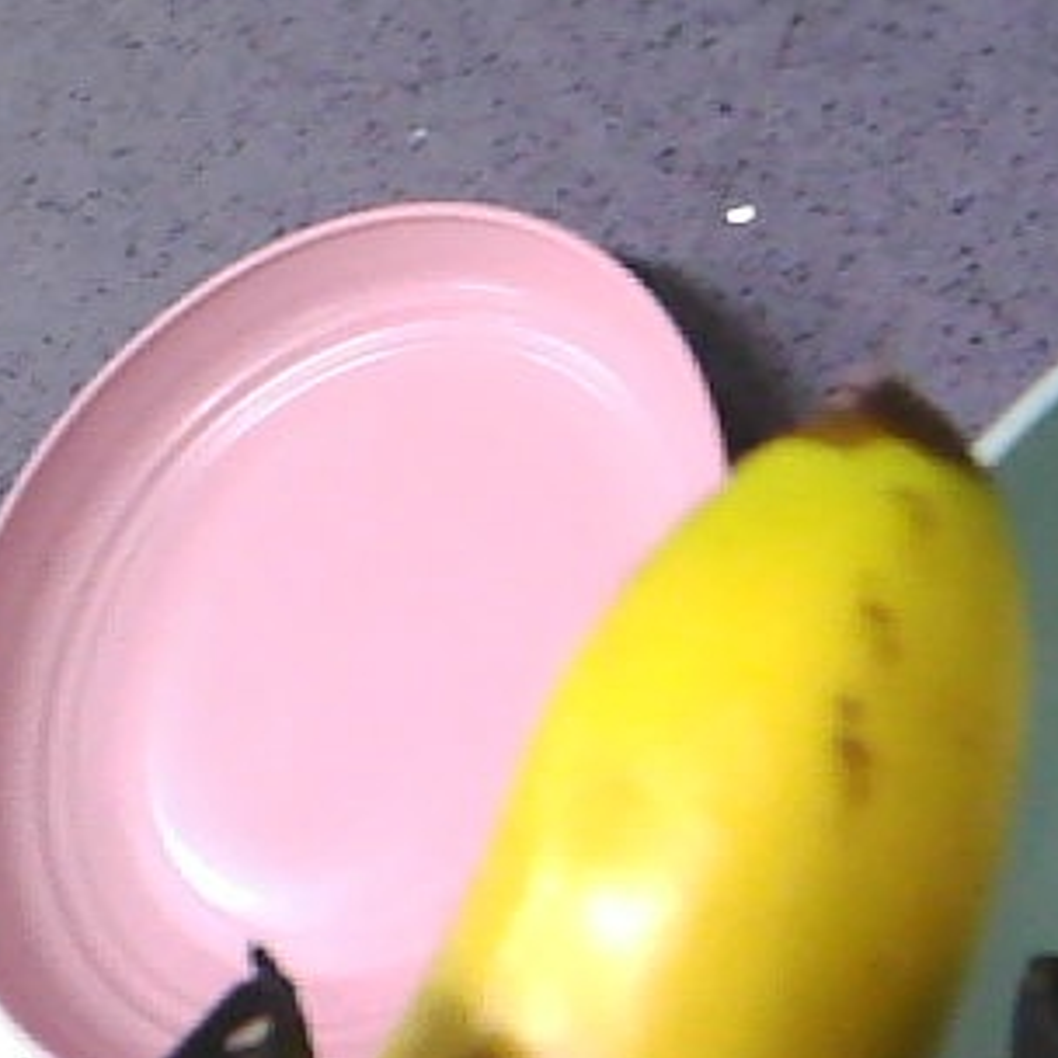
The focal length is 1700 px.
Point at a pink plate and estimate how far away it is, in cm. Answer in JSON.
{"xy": [290, 575], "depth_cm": 38.5}
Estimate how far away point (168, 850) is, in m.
0.368
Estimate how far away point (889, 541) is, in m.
0.123
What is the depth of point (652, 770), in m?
0.117
